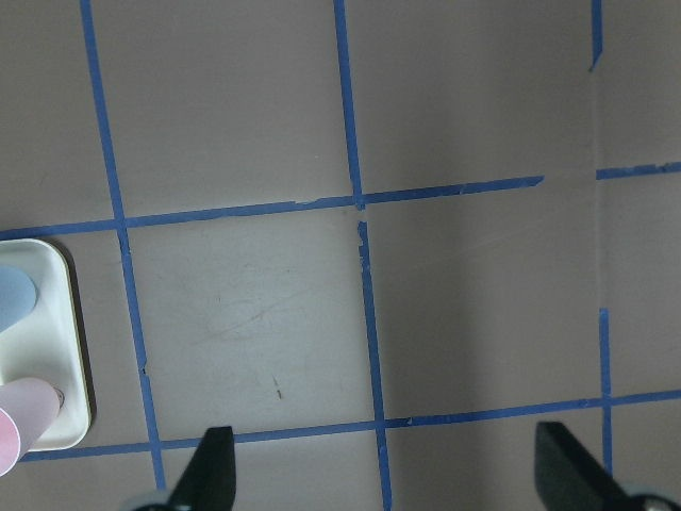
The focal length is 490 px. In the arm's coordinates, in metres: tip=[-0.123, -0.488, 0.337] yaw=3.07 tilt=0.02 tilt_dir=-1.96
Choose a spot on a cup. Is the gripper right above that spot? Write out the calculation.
Cup: pixel (17, 290)
Where the gripper would land: (356, 281)
Offset right in the image ≈ -0.323 m
Offset up in the image ≈ 0.004 m
Image right, in the arm's axes = (cos(yaw), sin(yaw)) = (cos(3.07), sin(3.07)) = (-0.997, 0.072)
Image up, in the arm's axes = (-sin(yaw), cos(yaw)) = (-0.072, -0.997)
Move = offset right × image right + offset up × image up = -0.323 × (-0.997, 0.072) + 0.004 × (-0.072, -0.997) = (0.322, -0.027) m
Goal = tip + move = (-0.123, -0.488) + (0.322, -0.027) = (0.199, -0.515) m
Distance to move = √(0.322² + (-0.027)²) = 0.323 m
Lined up (within 0.02 m)? 0.323 ≥ 0.02, so no
